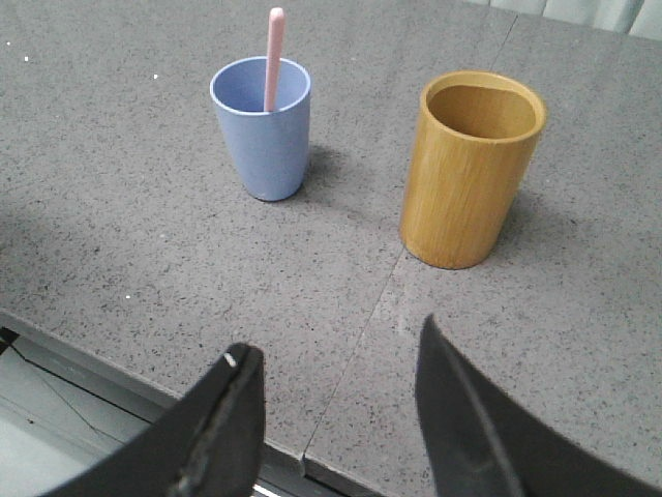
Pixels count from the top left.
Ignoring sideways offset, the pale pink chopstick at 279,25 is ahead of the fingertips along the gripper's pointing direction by 0.205 m.
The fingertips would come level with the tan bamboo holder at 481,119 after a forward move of 0.294 m.
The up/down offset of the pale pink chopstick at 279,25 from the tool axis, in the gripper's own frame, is 0.081 m up.
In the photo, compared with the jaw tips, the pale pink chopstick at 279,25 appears higher.
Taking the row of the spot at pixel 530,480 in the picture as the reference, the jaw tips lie above it.
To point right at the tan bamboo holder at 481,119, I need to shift 0.110 m right and 0.018 m up.
